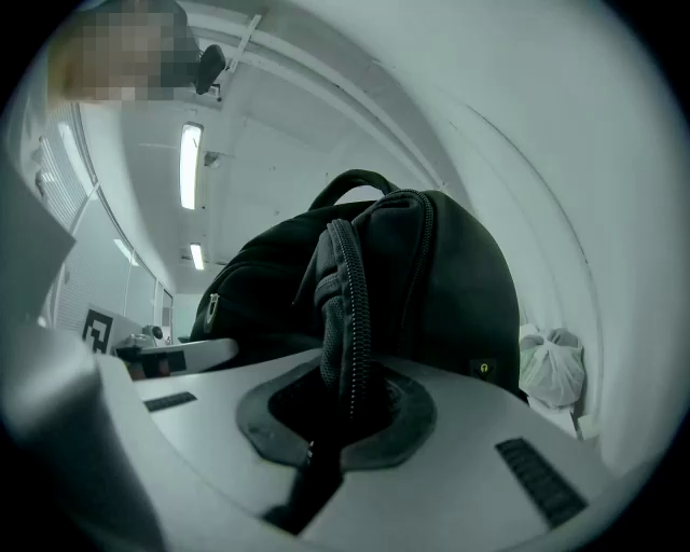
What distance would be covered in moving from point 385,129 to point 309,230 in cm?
187.4

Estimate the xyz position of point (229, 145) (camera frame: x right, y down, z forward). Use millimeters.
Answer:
(-1532, -1681, 1537)

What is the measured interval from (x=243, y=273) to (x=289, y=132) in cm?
235.4

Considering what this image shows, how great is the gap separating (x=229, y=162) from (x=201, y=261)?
205.4 centimetres

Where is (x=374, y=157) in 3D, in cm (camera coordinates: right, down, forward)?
(43.9, -172.9, 214.1)

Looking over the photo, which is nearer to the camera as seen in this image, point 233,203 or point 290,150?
point 290,150

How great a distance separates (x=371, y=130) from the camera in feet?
4.154

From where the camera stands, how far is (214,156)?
44.80 inches

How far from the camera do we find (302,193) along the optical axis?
259.0 cm

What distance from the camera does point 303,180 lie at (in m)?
2.348

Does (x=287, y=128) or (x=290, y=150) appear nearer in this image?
(x=287, y=128)

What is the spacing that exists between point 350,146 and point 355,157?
0.212 metres

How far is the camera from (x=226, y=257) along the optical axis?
12.643ft

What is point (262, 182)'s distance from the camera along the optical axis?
7.324ft

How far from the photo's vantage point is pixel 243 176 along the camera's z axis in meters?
2.061

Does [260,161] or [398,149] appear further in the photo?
[260,161]

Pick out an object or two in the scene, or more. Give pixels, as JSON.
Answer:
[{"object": "backpack", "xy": [347, 334]}]

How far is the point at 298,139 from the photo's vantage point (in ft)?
5.624
